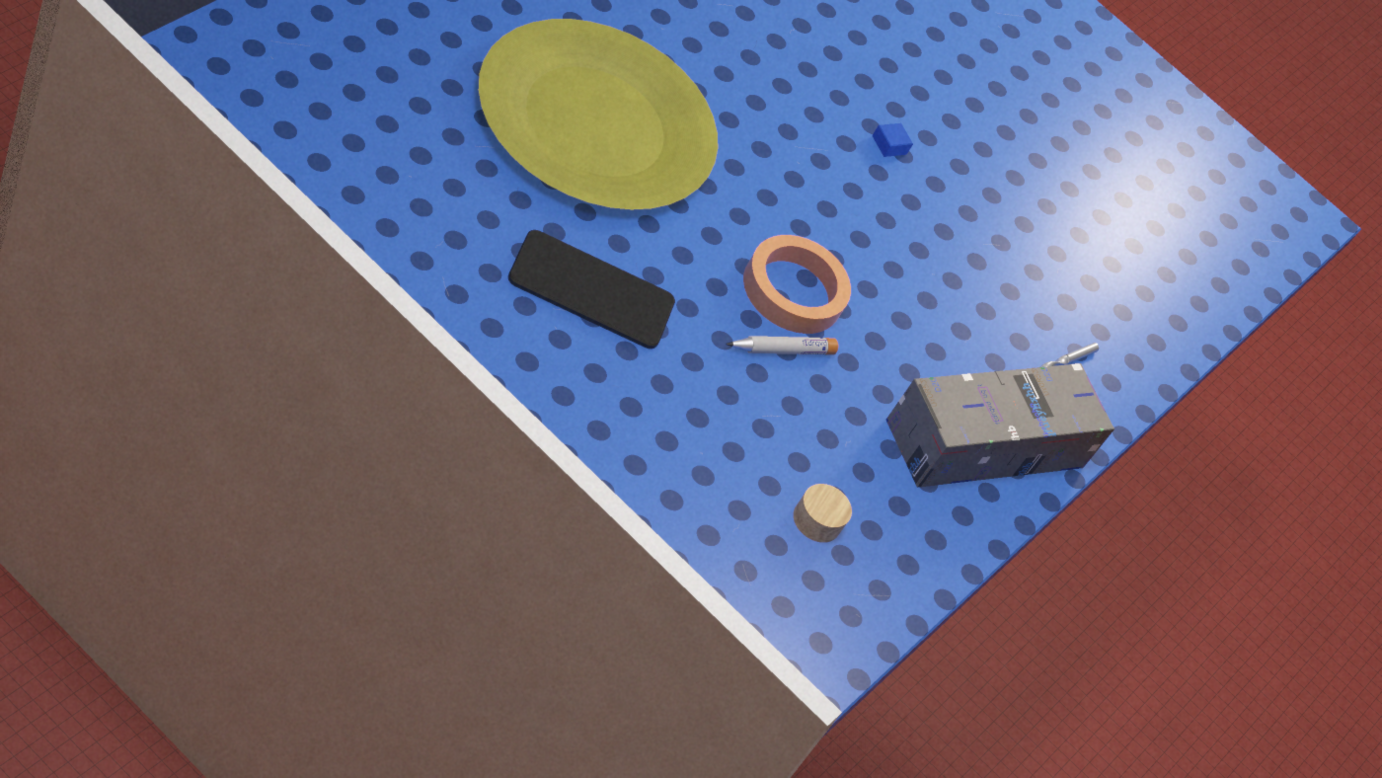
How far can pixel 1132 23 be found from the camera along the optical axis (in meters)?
4.13

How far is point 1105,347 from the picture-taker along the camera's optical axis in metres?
2.63

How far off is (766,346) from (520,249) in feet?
0.82

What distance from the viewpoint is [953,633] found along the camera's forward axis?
323.6 centimetres

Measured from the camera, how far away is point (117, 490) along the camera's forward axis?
2.58 m

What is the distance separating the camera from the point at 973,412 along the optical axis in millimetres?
2410

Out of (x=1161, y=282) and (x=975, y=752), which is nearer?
(x=1161, y=282)

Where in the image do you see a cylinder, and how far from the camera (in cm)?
[822,512], 232.6 cm

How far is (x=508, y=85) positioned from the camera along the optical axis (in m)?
2.53

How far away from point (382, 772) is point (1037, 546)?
1.16 m

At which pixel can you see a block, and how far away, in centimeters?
[892, 139], 267.5 centimeters

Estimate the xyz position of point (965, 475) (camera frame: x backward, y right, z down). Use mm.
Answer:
(-2434, 261, 82)

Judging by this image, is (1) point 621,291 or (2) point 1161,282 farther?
(2) point 1161,282

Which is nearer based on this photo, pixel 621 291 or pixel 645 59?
pixel 621 291

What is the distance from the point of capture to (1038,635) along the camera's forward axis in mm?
3284

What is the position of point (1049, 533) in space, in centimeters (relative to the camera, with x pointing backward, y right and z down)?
(-339.7, 47.4, 19.1)

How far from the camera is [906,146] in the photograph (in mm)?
2683

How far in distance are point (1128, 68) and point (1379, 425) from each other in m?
1.07

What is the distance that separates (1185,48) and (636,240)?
74.99 inches
